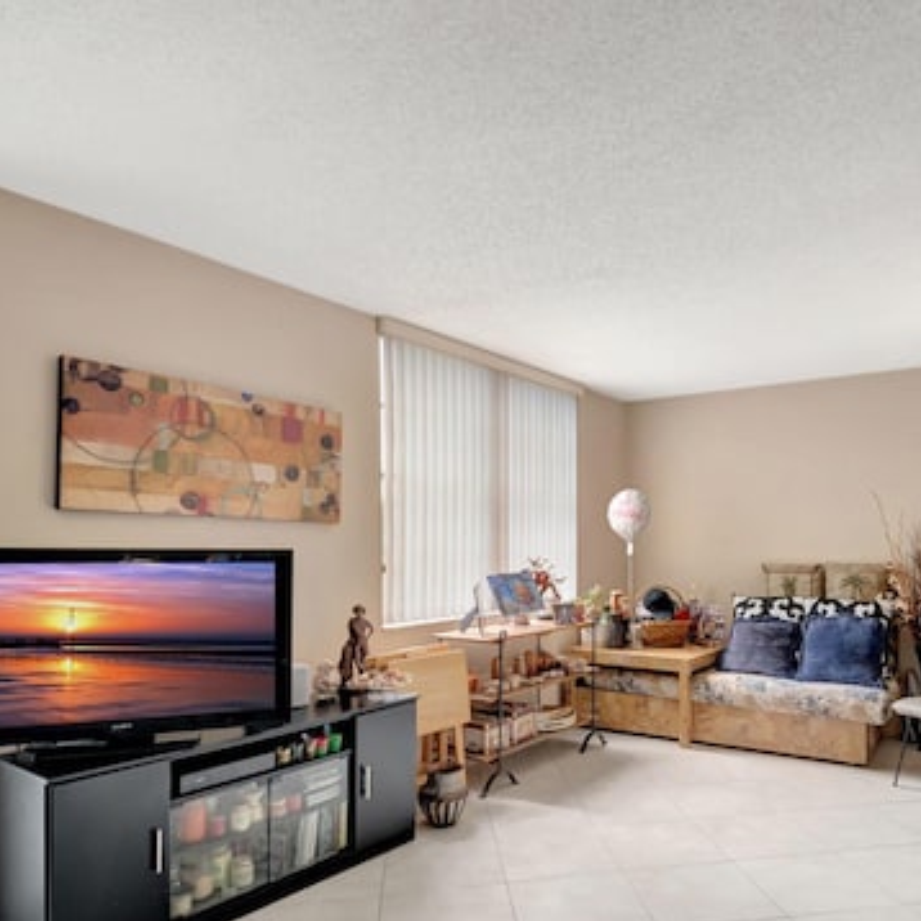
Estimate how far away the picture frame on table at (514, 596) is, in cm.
443.4
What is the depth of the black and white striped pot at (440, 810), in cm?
337.9
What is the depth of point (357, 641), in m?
3.295
